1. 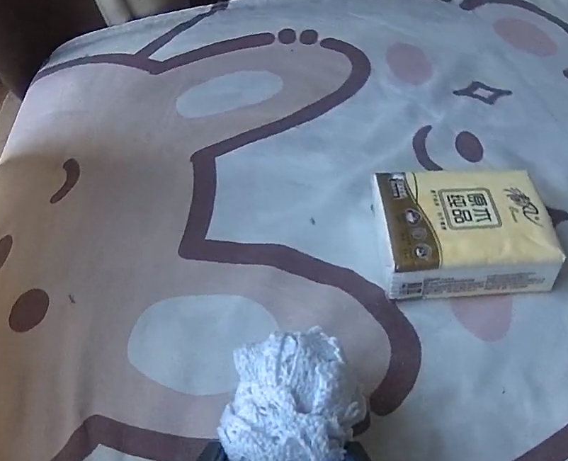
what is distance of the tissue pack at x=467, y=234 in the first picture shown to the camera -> 20.2 centimetres
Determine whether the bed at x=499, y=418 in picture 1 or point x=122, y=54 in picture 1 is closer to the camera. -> the bed at x=499, y=418 in picture 1
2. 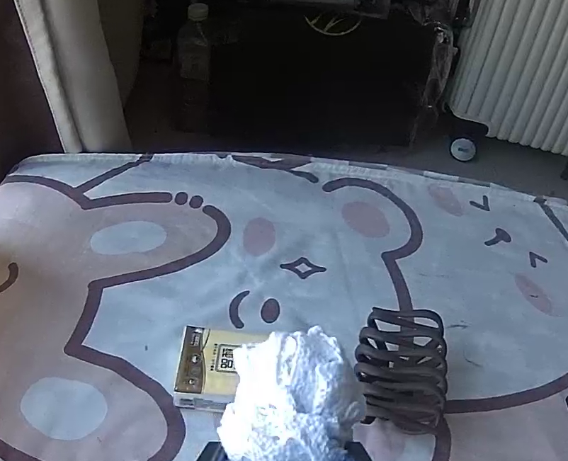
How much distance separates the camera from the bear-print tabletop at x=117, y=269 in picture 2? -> 42.2 centimetres
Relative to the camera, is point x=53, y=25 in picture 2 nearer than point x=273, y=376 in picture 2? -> no
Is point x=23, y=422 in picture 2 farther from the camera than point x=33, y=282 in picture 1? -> yes
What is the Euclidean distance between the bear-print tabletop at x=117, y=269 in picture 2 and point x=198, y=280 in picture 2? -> 7.0 centimetres
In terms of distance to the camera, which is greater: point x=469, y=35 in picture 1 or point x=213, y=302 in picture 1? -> point x=469, y=35 in picture 1
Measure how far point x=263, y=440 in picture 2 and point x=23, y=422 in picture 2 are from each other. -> 26.1 centimetres
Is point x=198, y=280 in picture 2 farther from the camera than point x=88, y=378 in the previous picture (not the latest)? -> yes
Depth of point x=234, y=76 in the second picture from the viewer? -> 79.1 centimetres
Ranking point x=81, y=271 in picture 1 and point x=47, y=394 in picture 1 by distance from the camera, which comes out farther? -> point x=81, y=271 in picture 1
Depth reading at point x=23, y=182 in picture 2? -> 49.8 centimetres
